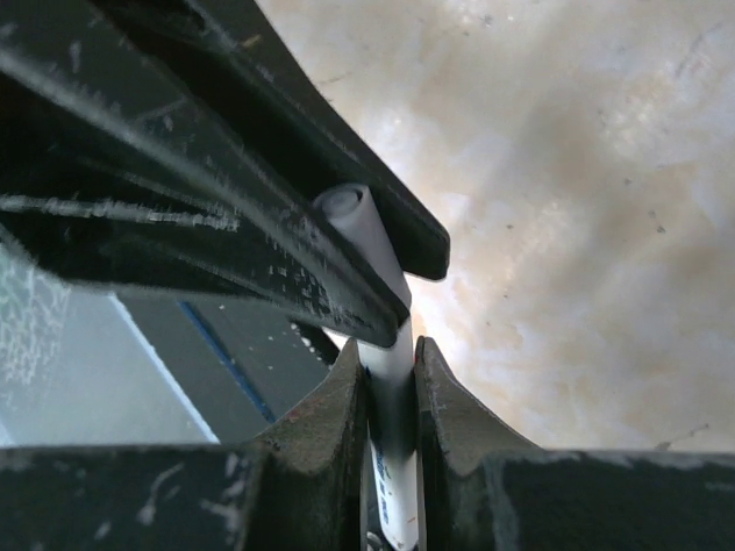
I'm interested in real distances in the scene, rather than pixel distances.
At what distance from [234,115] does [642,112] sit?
4.80 inches

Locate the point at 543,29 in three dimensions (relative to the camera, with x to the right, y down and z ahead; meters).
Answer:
(0.057, -0.080, 0.159)

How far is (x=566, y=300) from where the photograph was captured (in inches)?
6.81

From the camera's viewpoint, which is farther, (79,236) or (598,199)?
(598,199)

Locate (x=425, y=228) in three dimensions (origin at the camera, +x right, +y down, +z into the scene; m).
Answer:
(0.012, -0.009, 0.101)

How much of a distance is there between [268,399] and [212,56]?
23.1 cm

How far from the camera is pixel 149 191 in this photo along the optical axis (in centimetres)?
9.5

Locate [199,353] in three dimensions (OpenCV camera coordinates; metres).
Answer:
(-0.102, 0.048, 0.318)

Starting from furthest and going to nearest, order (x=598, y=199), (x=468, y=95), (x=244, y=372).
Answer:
(x=244, y=372) > (x=468, y=95) > (x=598, y=199)

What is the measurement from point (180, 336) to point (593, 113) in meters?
0.271

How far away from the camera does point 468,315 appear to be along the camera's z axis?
19.9 centimetres

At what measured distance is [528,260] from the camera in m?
0.179

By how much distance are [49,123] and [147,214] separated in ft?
0.075

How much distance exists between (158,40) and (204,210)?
0.028 metres

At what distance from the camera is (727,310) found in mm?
142

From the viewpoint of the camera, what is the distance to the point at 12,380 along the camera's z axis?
54.9 centimetres

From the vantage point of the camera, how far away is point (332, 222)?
0.283ft

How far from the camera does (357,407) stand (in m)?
0.096

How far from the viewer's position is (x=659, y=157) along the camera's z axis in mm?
146

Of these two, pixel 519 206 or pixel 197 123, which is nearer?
pixel 197 123

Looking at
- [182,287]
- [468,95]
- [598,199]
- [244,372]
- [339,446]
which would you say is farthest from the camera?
[244,372]

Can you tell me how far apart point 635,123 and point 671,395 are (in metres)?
0.089

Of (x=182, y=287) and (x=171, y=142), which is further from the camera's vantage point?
(x=182, y=287)
